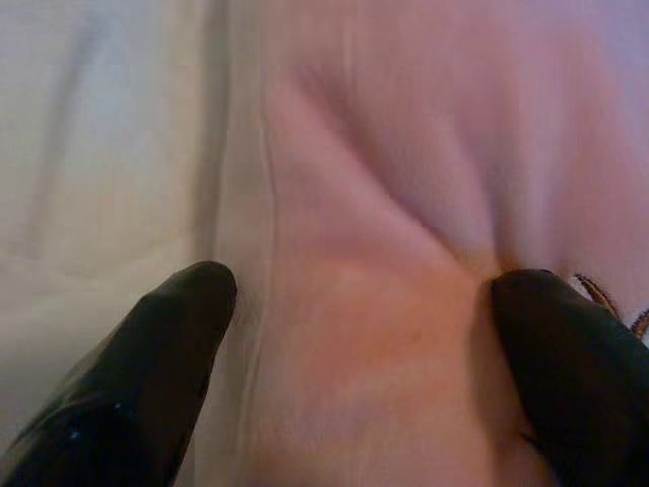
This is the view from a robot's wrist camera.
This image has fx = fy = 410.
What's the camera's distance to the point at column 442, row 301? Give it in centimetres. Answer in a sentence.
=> The point at column 442, row 301 sits 9.4 centimetres from the camera.
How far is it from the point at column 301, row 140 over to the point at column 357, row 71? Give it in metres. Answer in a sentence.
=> The segment joining the point at column 301, row 140 and the point at column 357, row 71 has a length of 0.020 metres.
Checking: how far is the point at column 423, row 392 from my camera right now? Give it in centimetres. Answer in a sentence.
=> The point at column 423, row 392 sits 8.5 centimetres from the camera.
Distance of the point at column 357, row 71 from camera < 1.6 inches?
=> no
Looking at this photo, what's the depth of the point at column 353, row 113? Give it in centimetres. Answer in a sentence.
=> The z-distance from the camera to the point at column 353, row 113 is 9.2 centimetres.
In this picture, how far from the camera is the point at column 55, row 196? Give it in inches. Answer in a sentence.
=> The z-distance from the camera to the point at column 55, row 196 is 5.7 inches.
